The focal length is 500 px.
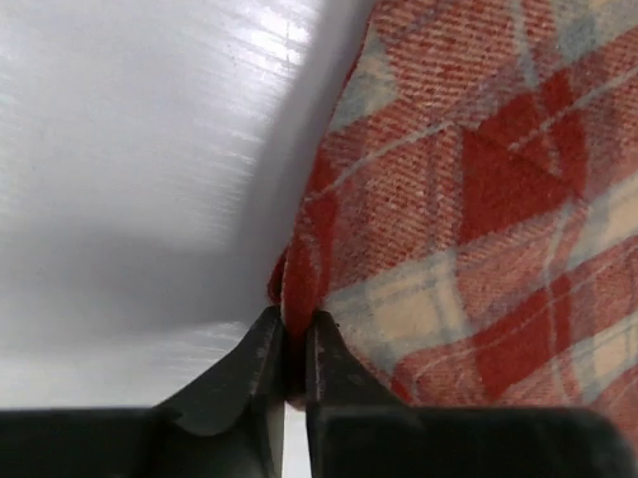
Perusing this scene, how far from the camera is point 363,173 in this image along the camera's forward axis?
0.137m

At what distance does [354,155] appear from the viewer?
135mm

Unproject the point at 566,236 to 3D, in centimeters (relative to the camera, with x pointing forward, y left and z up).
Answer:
(17.4, -8.7, 0.1)

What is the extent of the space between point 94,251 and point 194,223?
26 mm

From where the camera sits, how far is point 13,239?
0.115 meters

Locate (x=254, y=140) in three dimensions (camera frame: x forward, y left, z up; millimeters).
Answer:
(128, 16, 25)

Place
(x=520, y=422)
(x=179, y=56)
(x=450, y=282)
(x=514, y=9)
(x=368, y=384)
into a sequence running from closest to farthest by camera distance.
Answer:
(x=520, y=422)
(x=368, y=384)
(x=179, y=56)
(x=514, y=9)
(x=450, y=282)

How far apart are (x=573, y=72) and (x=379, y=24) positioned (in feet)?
0.211

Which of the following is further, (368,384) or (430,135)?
(430,135)

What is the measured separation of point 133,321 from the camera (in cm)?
13.5

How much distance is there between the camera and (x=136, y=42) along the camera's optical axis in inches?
4.29

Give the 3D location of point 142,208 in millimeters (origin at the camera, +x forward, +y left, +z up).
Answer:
(124, 44, 8)

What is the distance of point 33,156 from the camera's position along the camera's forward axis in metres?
0.110

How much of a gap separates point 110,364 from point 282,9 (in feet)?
0.342

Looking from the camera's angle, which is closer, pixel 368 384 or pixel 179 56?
pixel 368 384

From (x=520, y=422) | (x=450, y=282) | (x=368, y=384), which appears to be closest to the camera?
(x=520, y=422)

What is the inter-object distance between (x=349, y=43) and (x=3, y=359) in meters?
0.120

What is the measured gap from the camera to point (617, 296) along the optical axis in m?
0.210

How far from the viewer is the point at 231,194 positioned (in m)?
0.131

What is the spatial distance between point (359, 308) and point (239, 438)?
0.314ft

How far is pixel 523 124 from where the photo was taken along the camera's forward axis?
14.9cm

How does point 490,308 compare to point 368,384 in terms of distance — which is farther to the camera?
point 490,308

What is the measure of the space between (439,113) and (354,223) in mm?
38
